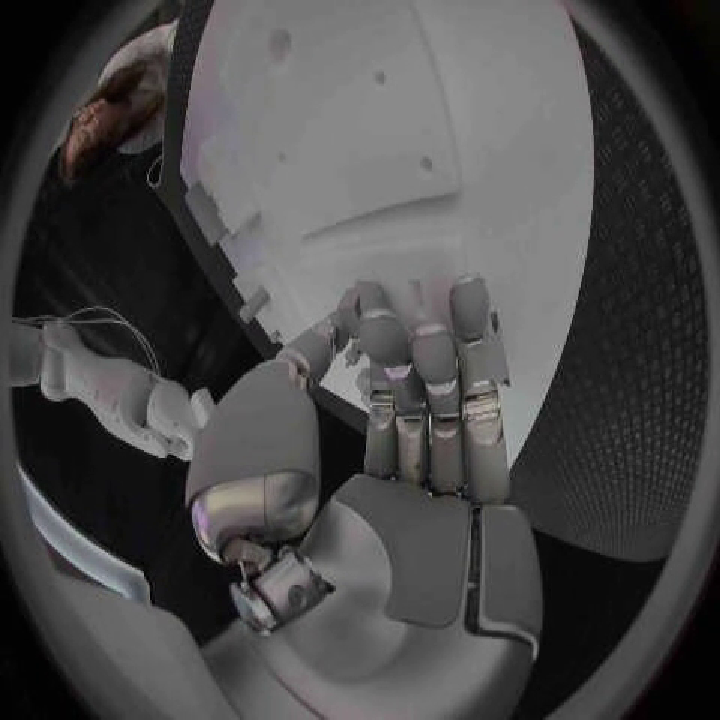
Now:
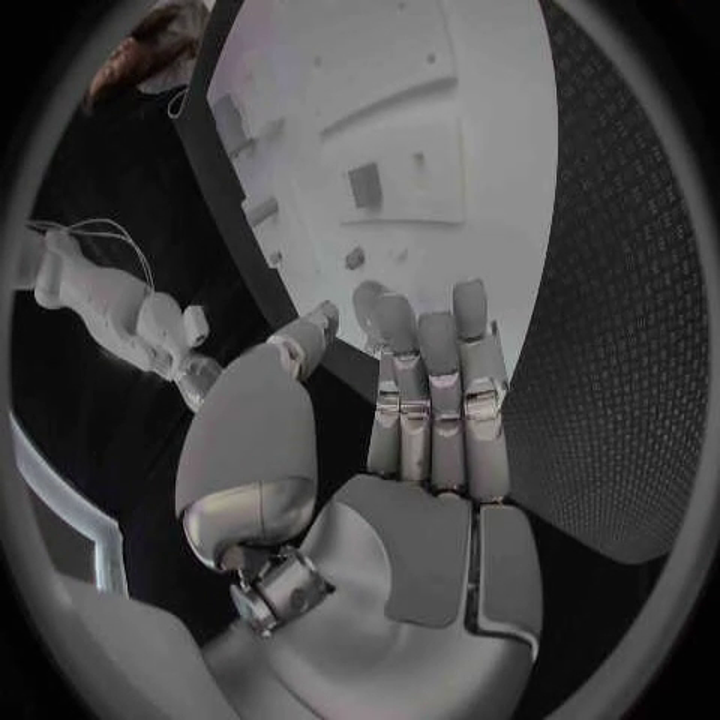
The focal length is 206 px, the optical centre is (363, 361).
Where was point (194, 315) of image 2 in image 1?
[202, 399]
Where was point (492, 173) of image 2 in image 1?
[502, 296]
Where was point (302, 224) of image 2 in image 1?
[297, 314]
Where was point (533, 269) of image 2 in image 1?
[540, 379]
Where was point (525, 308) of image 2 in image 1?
[531, 406]
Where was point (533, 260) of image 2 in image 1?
[541, 372]
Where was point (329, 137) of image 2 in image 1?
[311, 239]
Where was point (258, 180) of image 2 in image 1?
[246, 263]
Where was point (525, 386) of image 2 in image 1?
[532, 453]
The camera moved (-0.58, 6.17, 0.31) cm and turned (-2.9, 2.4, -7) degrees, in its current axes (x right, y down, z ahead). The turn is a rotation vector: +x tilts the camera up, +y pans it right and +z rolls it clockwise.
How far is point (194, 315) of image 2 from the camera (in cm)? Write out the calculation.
Match in image 1: (202, 399)
Lens distortion: too large to triangulate
Depth ≈ 24.4 cm
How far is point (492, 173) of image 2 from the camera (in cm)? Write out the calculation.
Match in image 1: (502, 296)
Lens distortion: too large to triangulate
Depth ≈ 8.2 cm
